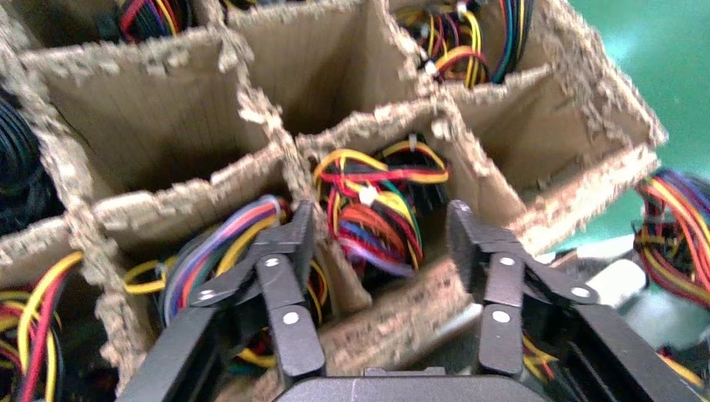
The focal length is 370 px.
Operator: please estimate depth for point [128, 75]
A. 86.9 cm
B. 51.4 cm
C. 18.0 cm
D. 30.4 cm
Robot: C. 18.0 cm
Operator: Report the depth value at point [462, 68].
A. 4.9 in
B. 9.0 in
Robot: B. 9.0 in
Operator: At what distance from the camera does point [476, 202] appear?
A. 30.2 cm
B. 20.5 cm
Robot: B. 20.5 cm
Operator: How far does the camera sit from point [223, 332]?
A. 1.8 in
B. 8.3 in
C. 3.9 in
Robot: C. 3.9 in
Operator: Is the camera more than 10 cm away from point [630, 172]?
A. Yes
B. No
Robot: A. Yes
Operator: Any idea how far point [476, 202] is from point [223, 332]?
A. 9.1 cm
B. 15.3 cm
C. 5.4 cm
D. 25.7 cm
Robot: B. 15.3 cm
